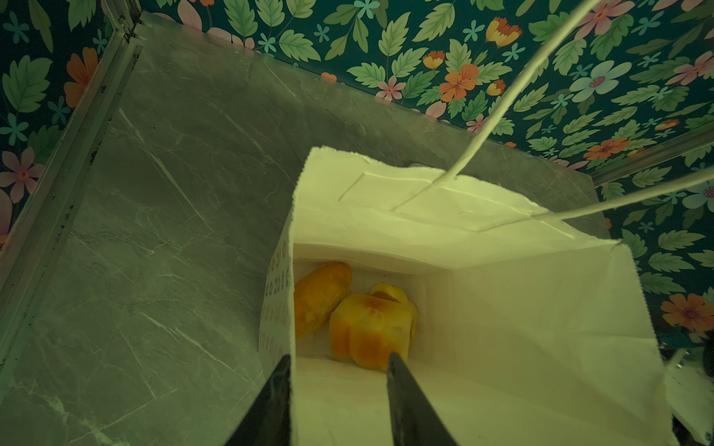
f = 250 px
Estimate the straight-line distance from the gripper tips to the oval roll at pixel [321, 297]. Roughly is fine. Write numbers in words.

twenty-two centimetres

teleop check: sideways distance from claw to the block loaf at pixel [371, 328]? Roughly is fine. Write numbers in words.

right three centimetres

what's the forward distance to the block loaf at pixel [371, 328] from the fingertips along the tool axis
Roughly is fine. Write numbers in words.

fourteen centimetres

